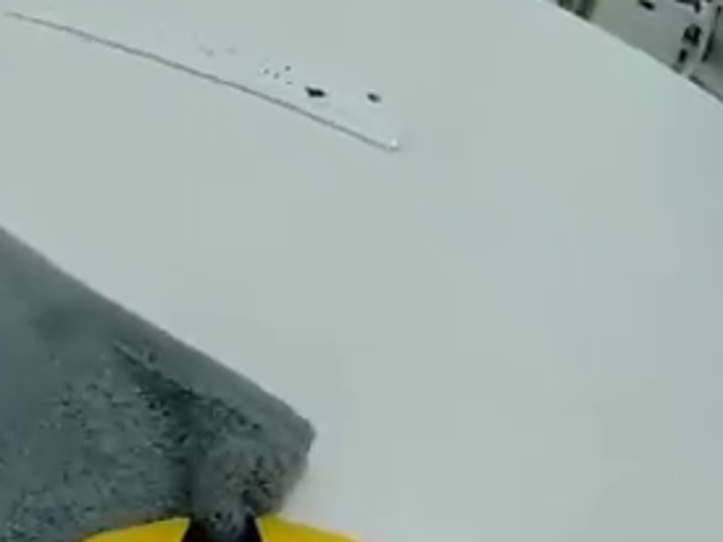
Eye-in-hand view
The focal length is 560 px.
Does the camera see the surface at column 424, row 353 from a shorter distance than the surface at column 469, row 264?
yes
i need the depth for the surface at column 279, row 430
~5.2 in
Along the optical axis, what's the offset from the surface at column 411, row 351 to the surface at column 377, row 3?
~10.5 in
Depth of the surface at column 185, row 301 from the viewer?
~6.5 in
Could you estimate how far the surface at column 243, row 261 is from the camera?
~7.3 in
How far apart are the surface at column 469, row 264 and the surface at column 185, row 301 in real space, point to point?
~4.4 in
